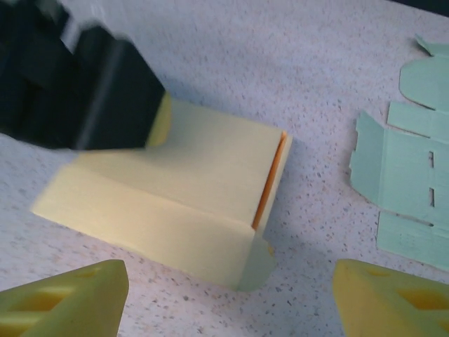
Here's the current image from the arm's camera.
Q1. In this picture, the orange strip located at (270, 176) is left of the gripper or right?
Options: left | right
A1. right

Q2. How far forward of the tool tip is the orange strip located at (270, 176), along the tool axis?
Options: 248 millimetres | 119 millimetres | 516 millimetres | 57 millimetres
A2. 119 millimetres

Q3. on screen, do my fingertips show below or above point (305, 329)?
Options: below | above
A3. above

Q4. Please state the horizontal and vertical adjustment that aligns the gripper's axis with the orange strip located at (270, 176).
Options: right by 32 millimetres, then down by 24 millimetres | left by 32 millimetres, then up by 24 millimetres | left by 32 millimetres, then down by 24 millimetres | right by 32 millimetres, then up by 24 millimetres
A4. right by 32 millimetres, then down by 24 millimetres

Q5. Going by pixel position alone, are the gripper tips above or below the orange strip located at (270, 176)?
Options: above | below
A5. below

